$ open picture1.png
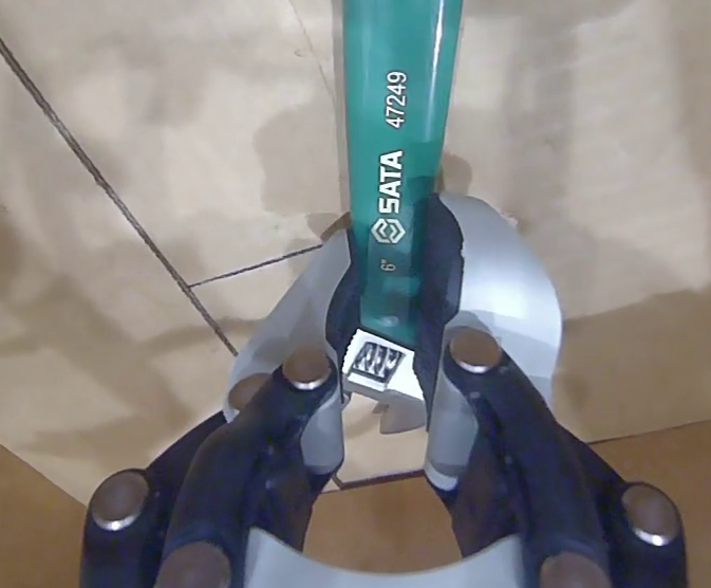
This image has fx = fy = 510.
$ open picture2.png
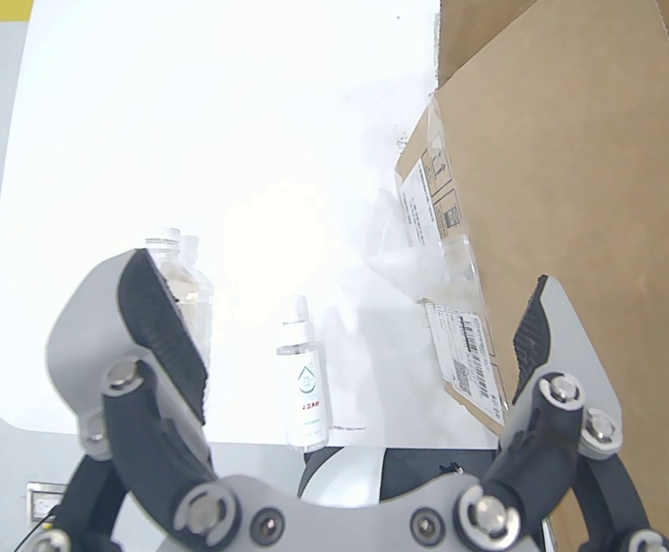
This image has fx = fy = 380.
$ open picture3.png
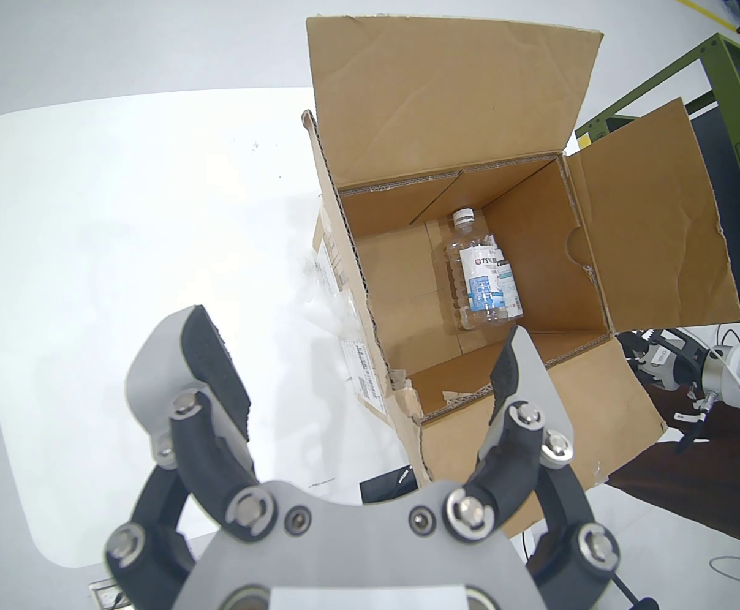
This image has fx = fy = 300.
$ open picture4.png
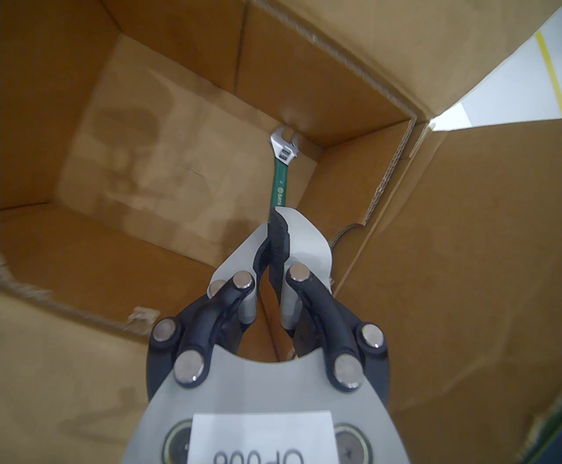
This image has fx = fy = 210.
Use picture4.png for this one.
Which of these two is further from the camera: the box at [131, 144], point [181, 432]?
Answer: The box at [131, 144] is farther.
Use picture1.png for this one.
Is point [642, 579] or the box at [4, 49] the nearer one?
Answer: That would be point [642, 579].
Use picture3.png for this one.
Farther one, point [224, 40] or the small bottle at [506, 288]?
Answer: The more distant is point [224, 40].
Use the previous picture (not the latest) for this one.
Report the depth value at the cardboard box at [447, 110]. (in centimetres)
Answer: Depth: 26.8 centimeters.
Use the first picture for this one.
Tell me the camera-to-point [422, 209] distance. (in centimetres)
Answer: Somewhere near 11.5 centimeters.
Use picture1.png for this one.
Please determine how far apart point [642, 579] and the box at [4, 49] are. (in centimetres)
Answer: My estimate is 14.3 centimeters.
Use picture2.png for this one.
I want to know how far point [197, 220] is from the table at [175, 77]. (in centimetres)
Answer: Around 15.3 centimeters.
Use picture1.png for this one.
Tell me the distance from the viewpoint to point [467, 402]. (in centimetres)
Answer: I'd say 8.3 centimeters.
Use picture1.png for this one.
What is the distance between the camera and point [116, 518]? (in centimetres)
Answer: Roughly 7.3 centimeters.
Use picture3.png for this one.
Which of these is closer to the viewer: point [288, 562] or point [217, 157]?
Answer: That's point [288, 562].
